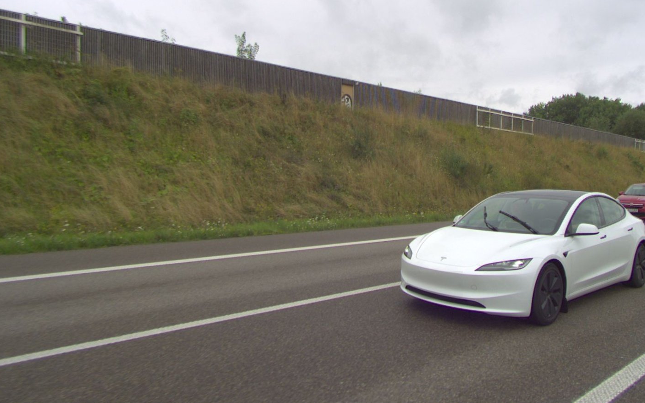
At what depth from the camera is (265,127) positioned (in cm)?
2307

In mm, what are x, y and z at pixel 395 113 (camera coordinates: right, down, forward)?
(5216, -6039, 31783)

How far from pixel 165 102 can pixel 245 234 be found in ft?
36.8

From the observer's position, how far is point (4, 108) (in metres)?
16.6

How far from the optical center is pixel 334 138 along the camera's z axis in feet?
84.7

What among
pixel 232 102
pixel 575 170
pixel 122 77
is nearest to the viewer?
pixel 122 77

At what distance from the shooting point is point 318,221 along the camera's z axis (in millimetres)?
15325

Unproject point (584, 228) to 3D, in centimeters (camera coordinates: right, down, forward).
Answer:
(320, 32, 538)

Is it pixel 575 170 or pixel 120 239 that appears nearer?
pixel 120 239

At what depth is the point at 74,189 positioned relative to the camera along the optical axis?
14.9 m

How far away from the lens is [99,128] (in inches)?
702

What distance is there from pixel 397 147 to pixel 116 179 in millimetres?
16772

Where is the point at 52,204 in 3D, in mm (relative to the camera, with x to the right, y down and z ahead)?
(-7957, 76, 14084)

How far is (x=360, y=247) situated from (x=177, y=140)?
484 inches

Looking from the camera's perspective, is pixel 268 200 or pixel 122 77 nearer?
pixel 268 200

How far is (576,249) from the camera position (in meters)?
5.33

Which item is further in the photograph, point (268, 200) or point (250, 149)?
point (250, 149)

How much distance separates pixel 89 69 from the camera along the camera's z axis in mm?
21053

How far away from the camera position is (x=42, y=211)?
13675 mm

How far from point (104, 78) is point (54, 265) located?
15.2m

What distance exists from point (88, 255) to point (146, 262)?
1.70 m

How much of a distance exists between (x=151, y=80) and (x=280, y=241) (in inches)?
569

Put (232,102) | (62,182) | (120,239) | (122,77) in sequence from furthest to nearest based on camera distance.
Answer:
(232,102), (122,77), (62,182), (120,239)
